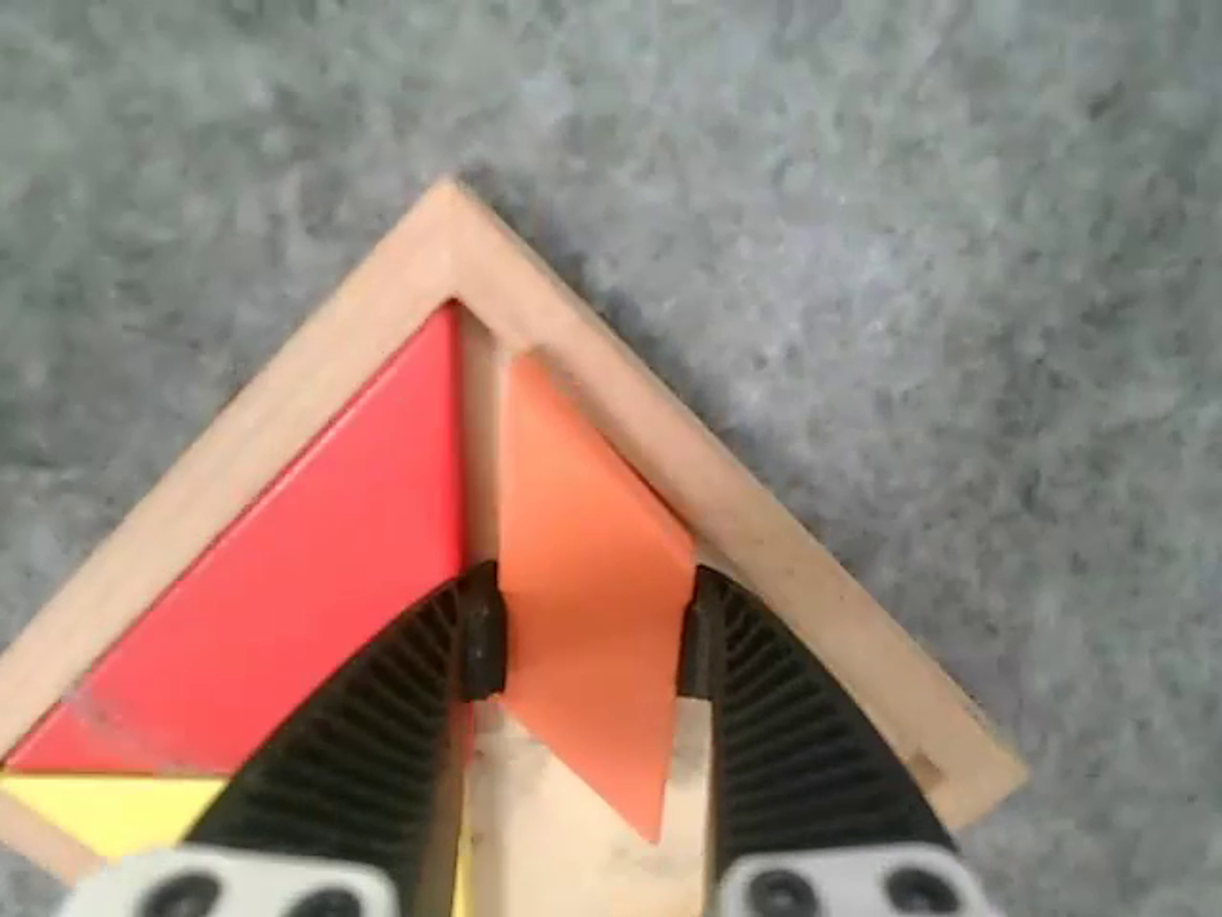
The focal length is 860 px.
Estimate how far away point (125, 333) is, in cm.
11.7
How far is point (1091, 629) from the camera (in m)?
0.14
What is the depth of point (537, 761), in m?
0.14
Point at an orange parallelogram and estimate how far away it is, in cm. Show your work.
Location: (573, 516)
Endpoints: (505, 597), (690, 597)
Size in the image = 690 − 505 = 185 px
True size ≈ 2.5 cm
Depth = focal length × true size ÷ size in the image = 860 × 2.5 ÷ 185 = 11.6 cm
